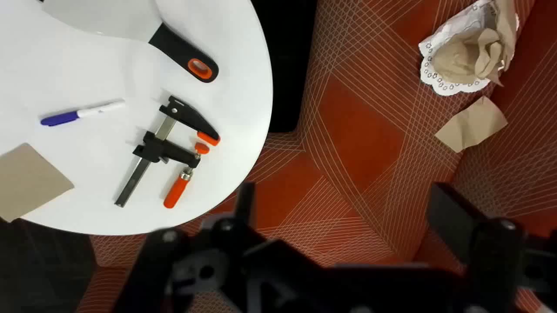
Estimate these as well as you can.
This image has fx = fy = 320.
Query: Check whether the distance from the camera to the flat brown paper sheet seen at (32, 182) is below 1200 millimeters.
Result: yes
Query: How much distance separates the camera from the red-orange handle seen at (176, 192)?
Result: The red-orange handle seen at (176, 192) sits about 609 millimeters away.
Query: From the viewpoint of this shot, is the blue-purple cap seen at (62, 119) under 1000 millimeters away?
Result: yes
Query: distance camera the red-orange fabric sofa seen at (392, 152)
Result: 990 millimeters from the camera.
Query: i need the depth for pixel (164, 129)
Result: Somewhere near 538 millimeters.
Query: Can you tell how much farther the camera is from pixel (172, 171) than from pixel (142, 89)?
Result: 90 millimeters.
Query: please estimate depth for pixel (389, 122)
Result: Somewhere near 934 millimeters.
